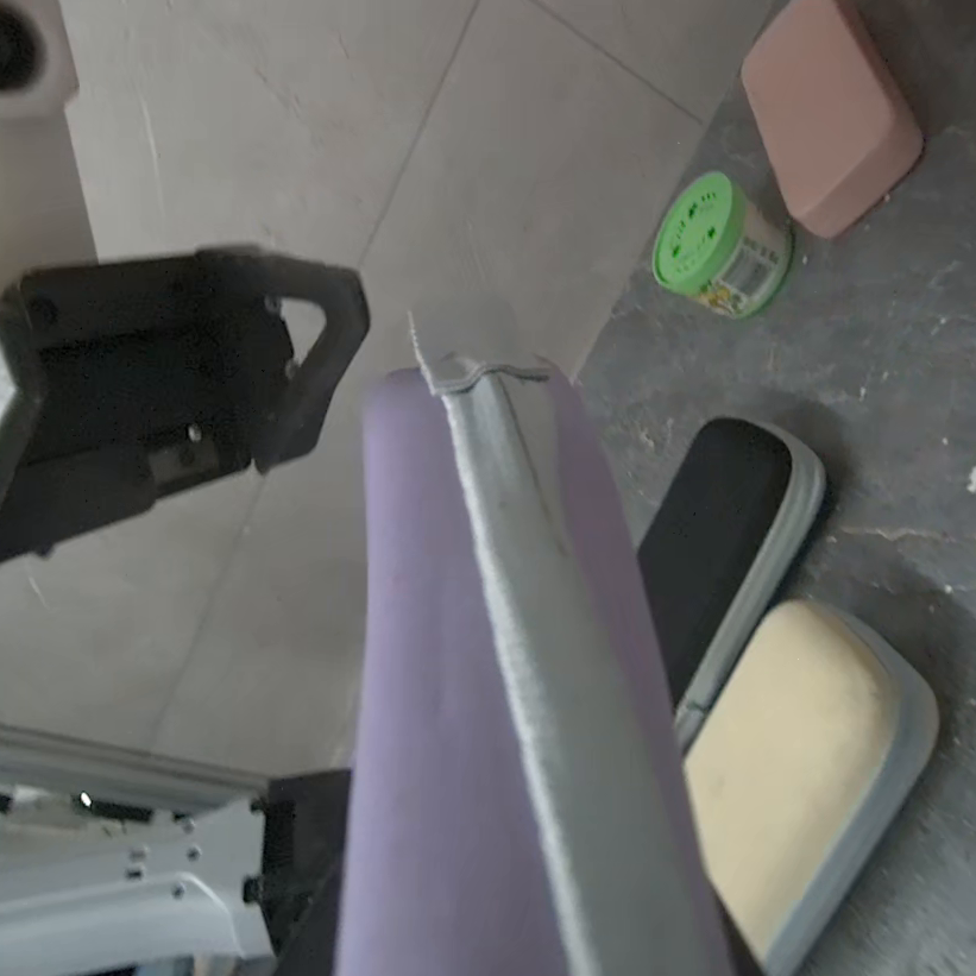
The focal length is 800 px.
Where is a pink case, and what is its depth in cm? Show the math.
Pixel: (839, 128)
Edge pixels: (763, 141), (888, 72)
Size in the image = √((888 - 763)² + (141 - 72)²) = 143 px
True size ≈ 7.6 cm
Depth = focal length · true size / size in the image = 800 · 7.6 / 143 = 42.5 cm
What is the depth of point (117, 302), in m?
0.230
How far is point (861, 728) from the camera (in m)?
0.280
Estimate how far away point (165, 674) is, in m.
0.777
